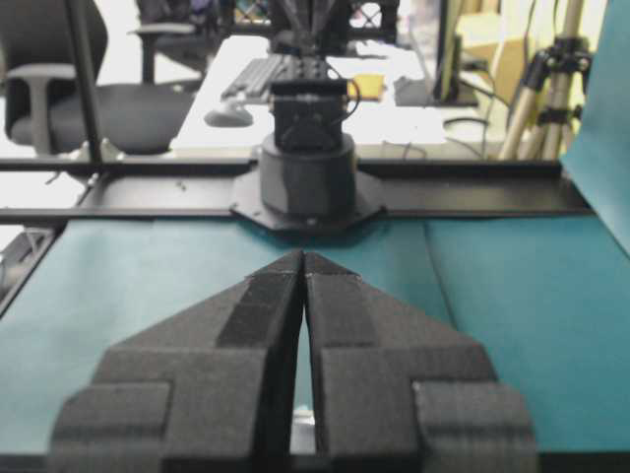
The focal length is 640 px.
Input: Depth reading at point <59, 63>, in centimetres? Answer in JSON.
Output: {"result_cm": 190.5}
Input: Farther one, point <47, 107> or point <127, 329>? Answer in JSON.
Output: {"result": "point <47, 107>"}
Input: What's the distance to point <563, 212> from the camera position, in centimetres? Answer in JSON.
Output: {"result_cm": 82.5}
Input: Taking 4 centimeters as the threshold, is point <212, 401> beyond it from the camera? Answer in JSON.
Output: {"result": true}
